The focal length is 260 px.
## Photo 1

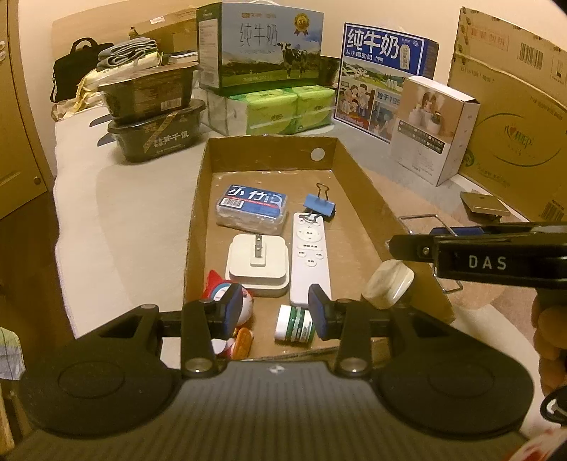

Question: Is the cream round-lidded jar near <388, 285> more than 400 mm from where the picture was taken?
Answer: nope

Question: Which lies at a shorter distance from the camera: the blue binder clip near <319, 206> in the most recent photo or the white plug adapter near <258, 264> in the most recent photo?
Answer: the white plug adapter

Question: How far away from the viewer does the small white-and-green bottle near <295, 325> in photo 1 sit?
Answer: 208 mm

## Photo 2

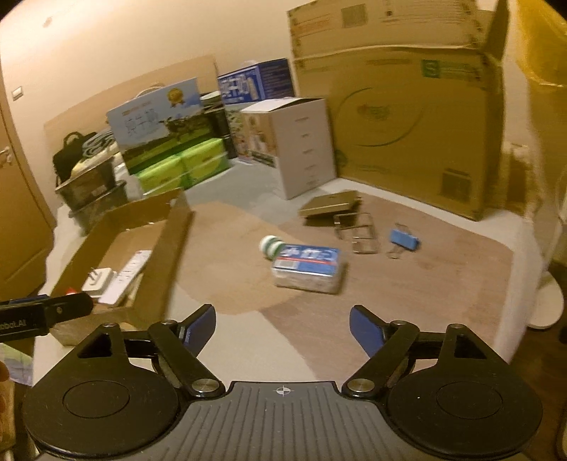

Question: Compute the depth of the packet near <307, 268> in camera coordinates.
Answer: 318 mm

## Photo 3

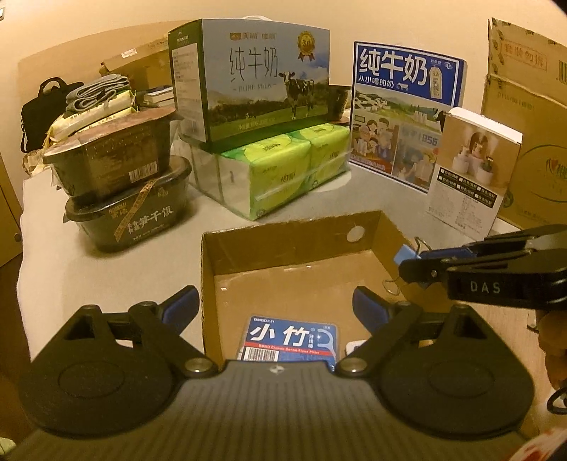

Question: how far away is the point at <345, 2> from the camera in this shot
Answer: 889 mm

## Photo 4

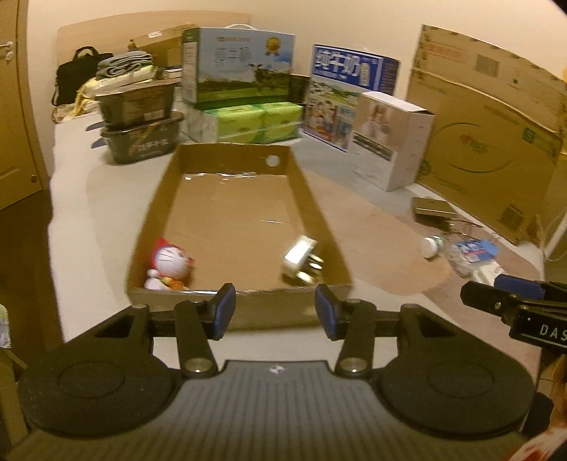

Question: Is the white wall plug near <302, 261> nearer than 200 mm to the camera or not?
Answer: nope

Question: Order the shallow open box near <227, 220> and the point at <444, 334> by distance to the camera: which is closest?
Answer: the point at <444, 334>

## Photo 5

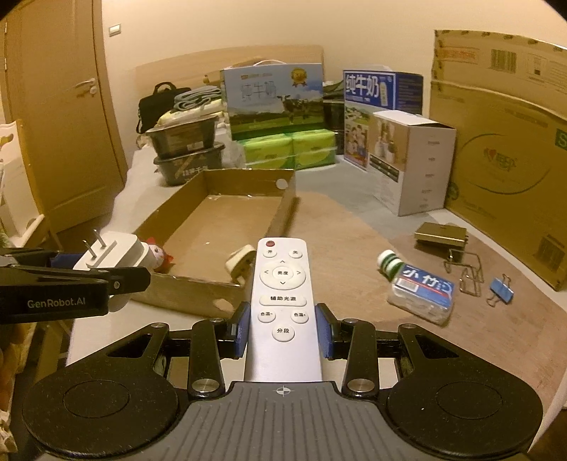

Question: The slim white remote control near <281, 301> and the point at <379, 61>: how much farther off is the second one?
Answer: 1063 mm

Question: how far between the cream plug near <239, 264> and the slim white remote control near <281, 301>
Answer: 203 mm

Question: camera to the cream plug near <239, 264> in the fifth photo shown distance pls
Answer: 340 mm

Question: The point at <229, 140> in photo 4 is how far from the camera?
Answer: 578 mm

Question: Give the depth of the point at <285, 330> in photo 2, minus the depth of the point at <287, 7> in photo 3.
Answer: -812 mm

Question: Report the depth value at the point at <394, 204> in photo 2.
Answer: 447 mm

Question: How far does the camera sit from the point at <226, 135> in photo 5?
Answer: 703 mm

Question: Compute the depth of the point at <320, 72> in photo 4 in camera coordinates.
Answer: 635 mm

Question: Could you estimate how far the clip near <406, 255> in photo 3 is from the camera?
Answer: 207 mm

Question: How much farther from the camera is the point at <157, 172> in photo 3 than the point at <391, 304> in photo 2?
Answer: 62 mm

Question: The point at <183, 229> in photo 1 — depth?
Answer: 332 mm

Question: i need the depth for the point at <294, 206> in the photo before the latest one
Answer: 443 mm

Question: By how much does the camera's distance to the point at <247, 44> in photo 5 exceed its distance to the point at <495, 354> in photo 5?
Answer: 1200 mm

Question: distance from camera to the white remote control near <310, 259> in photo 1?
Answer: 279 mm

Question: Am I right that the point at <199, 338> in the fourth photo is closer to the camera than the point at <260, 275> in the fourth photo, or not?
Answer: yep

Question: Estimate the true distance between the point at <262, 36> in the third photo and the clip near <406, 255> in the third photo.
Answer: 357 mm

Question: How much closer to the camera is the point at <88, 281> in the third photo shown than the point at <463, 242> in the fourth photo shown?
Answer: 77 mm

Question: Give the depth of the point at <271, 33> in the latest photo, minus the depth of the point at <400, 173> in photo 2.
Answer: 990 mm

